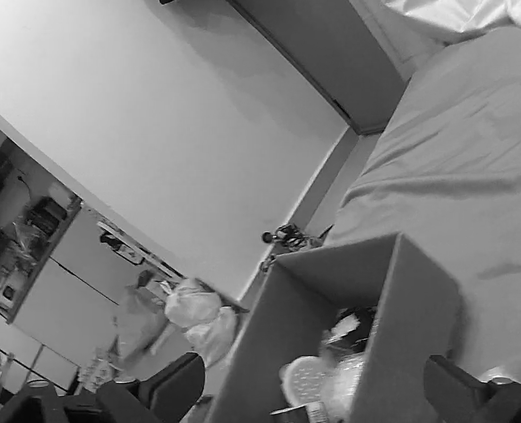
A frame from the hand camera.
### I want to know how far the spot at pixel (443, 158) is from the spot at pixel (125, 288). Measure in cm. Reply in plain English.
Taking depth into account, the spot at pixel (443, 158) and the spot at pixel (125, 288) are 207.9 centimetres apart.

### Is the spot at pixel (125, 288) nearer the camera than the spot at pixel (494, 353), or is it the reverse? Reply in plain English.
Of the spot at pixel (125, 288) and the spot at pixel (494, 353), the one in front from the camera's view is the spot at pixel (494, 353).

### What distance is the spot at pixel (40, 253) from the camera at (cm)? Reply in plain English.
In camera coordinates, the spot at pixel (40, 253) has a depth of 211.5 centimetres.

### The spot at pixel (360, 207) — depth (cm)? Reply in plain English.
The spot at pixel (360, 207) is at a depth of 46.8 centimetres.

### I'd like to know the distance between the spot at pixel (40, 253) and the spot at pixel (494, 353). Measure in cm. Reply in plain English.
distance from the spot at pixel (40, 253) to the spot at pixel (494, 353) is roughly 241.1 centimetres

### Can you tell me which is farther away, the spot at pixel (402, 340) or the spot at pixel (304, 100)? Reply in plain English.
Of the spot at pixel (402, 340) and the spot at pixel (304, 100), the more remote from the camera is the spot at pixel (304, 100).

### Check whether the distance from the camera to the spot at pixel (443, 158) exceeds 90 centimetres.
no

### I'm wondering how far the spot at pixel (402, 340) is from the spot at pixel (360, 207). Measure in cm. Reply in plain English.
From the spot at pixel (360, 207) to the spot at pixel (402, 340) it is 27.0 centimetres.

